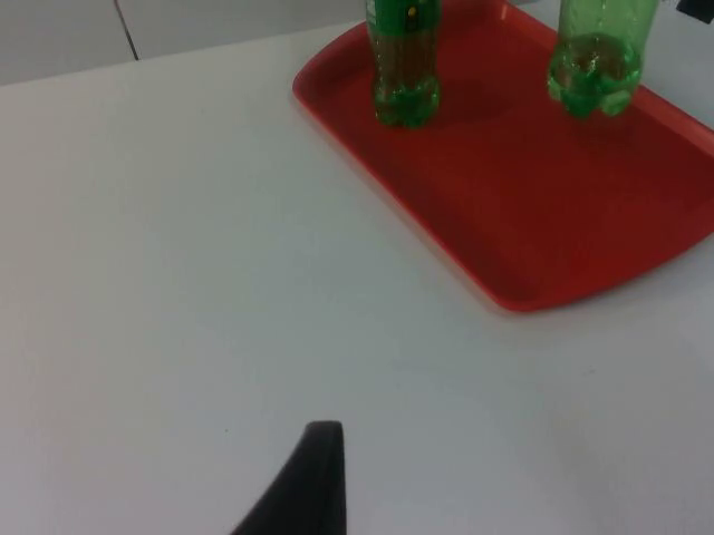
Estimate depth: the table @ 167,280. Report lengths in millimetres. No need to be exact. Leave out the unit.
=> 522
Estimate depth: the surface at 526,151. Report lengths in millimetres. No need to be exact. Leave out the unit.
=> 587
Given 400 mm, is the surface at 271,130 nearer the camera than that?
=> no
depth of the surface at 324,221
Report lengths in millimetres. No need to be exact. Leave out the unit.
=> 551
